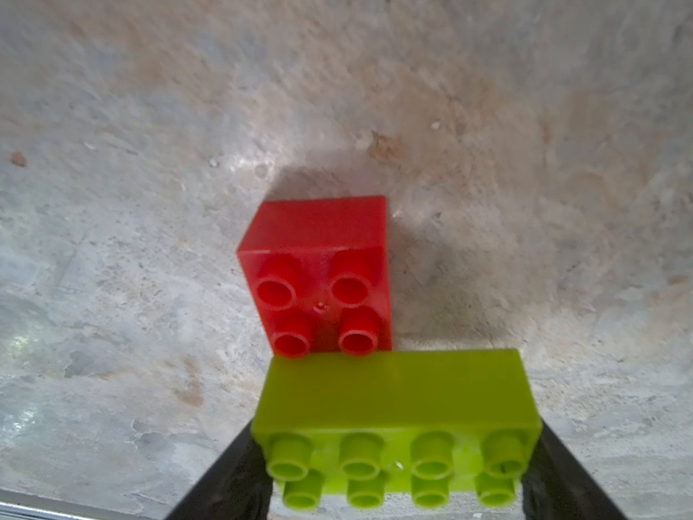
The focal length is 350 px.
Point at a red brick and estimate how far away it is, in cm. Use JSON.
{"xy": [320, 274], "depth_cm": 7.3}
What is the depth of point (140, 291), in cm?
9.6
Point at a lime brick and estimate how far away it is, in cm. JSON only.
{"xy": [394, 400], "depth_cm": 7.9}
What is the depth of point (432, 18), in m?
0.061
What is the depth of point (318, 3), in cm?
6.0
